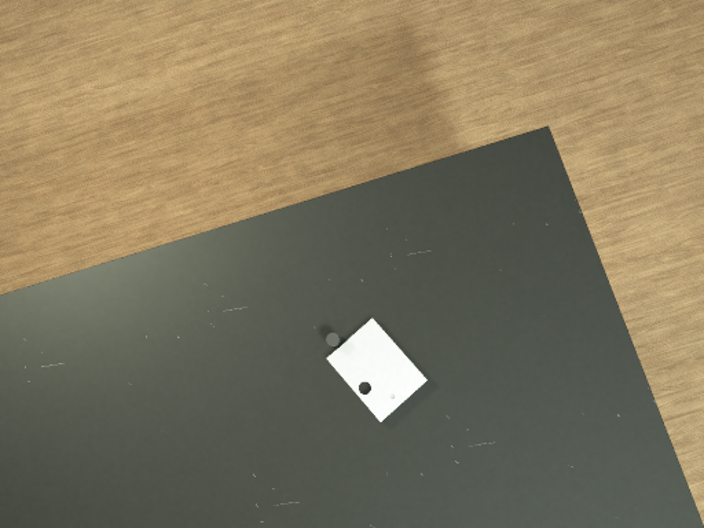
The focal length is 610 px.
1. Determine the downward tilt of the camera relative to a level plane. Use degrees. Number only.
79
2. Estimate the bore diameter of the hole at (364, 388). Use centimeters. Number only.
2.3
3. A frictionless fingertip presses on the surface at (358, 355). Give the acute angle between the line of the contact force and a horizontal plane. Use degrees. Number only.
90
